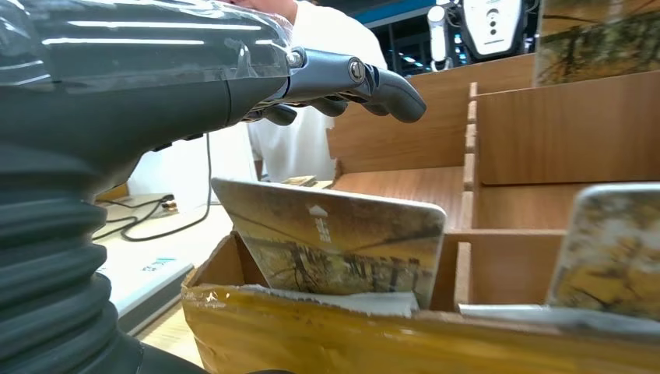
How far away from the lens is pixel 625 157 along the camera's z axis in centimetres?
15.6

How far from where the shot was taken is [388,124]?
0.220m

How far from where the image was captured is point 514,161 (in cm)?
17.6

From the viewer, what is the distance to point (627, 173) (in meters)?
0.158

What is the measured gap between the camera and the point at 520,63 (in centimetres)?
19.0

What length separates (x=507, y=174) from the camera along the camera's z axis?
0.179 meters

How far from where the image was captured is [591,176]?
0.540 ft
